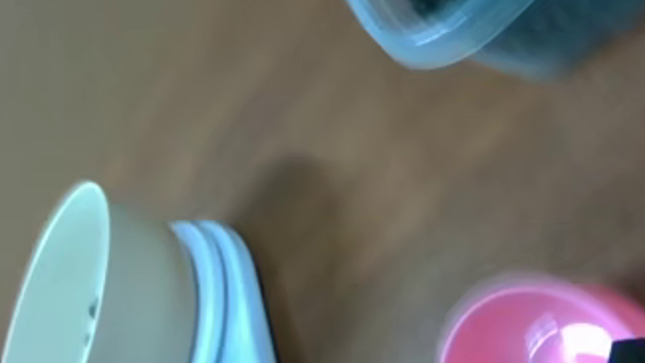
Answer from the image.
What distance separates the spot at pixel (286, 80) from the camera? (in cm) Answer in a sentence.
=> The spot at pixel (286, 80) is at a depth of 43.3 centimetres.
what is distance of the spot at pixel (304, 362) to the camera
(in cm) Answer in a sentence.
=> The spot at pixel (304, 362) is at a depth of 33.3 centimetres.
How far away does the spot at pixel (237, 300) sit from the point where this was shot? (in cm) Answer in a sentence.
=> The spot at pixel (237, 300) appears at a camera distance of 36.4 centimetres.
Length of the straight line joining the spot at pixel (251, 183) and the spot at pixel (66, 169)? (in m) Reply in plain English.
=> Straight-line distance, the spot at pixel (251, 183) to the spot at pixel (66, 169): 0.369 metres.
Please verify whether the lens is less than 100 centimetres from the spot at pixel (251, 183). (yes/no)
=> Yes.
